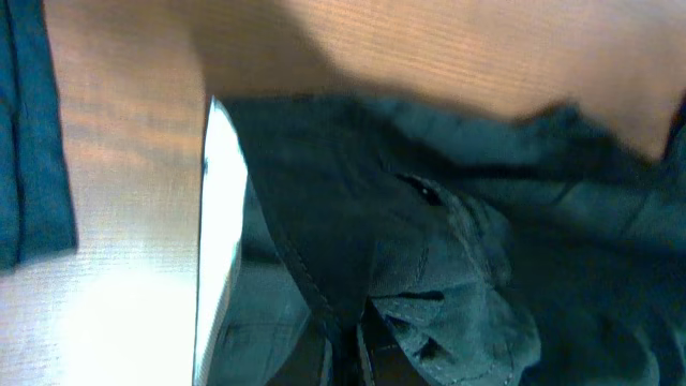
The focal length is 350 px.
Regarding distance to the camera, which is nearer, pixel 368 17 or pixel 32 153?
pixel 32 153

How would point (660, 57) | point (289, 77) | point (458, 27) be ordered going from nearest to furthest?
point (289, 77)
point (458, 27)
point (660, 57)

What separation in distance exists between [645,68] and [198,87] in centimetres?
54.6

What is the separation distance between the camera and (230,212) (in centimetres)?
22.5

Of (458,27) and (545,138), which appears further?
(545,138)

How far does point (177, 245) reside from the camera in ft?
0.718

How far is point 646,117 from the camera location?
46.2cm

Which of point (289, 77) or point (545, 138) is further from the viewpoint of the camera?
point (545, 138)

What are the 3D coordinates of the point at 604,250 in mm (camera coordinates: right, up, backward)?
(256, -57, -342)

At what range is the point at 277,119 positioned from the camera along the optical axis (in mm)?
238

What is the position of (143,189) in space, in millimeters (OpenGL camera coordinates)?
(-122, 2, -208)

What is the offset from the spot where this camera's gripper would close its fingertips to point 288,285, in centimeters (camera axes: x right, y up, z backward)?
(-3.7, -2.8, -13.6)

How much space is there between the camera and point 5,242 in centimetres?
16.8

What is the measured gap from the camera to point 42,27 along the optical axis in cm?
18.0

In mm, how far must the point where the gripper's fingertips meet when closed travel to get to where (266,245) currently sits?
142

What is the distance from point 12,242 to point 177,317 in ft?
0.311

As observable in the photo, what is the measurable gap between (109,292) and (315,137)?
0.523 feet

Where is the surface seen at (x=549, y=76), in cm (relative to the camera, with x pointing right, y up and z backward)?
(21.6, 12.4, -36.7)

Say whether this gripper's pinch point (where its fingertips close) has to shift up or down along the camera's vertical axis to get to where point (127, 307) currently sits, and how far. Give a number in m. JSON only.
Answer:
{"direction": "down", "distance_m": 0.035}

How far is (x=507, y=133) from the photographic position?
33.9 cm

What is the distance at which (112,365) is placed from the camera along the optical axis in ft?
0.681

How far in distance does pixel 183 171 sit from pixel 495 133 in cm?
27.3

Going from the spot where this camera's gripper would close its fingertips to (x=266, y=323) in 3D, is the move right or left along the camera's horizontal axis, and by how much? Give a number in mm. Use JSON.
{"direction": "left", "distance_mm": 53}

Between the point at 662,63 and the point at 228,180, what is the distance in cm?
58.7

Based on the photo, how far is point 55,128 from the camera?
0.185 metres

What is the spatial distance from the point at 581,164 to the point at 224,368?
39.4 cm

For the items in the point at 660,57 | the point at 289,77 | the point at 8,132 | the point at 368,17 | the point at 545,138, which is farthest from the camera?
the point at 660,57
